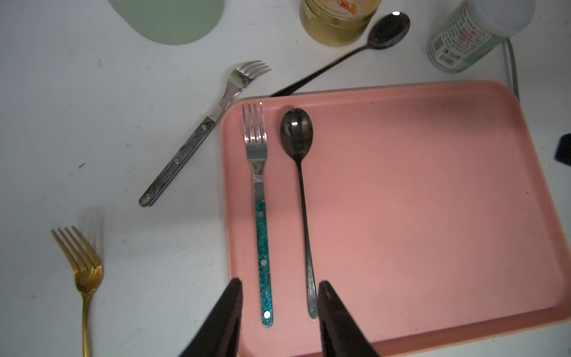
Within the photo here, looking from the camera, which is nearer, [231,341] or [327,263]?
[231,341]

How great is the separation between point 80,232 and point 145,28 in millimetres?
225

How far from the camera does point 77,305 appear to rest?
19.9 cm

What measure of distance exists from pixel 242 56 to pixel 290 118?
0.110 metres

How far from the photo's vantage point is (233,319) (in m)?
0.076

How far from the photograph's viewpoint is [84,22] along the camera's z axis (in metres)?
0.256

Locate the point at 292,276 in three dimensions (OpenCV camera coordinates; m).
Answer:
(0.011, 0.102, 0.213)

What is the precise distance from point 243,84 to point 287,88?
0.183ft

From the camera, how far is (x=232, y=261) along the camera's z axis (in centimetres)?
21.0

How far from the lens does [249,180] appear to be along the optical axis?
229mm

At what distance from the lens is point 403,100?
0.259m

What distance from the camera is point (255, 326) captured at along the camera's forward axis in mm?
203

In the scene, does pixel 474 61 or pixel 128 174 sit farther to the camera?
pixel 474 61

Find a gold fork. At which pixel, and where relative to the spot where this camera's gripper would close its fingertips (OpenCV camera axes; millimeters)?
[87,275], offset (-197, 46, 107)

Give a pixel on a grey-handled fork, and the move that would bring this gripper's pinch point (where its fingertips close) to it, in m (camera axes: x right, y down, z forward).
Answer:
(197, 136), offset (-0.094, -0.090, 0.129)

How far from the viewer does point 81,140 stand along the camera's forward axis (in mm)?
228

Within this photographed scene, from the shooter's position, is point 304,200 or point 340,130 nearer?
point 304,200

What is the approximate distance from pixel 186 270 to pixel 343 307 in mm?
188

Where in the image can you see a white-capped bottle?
(473,34)

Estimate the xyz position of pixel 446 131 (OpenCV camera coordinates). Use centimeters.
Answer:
(21.0, -5.1, 25.5)

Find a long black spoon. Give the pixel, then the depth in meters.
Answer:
(389, 29), 0.259 meters
